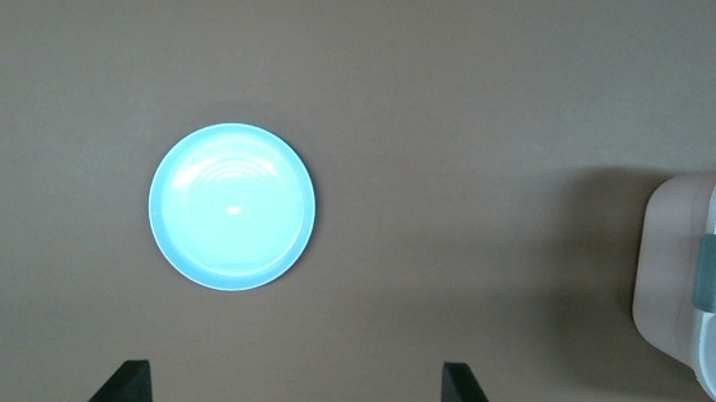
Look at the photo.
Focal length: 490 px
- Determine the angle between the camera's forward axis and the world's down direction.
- 3 deg
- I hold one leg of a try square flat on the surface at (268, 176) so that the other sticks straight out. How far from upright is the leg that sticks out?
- 3 deg
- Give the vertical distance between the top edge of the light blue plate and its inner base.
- 1.2 cm
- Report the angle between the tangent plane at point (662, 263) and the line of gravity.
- 8 deg
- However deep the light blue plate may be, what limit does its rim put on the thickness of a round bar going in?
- 17.4 cm
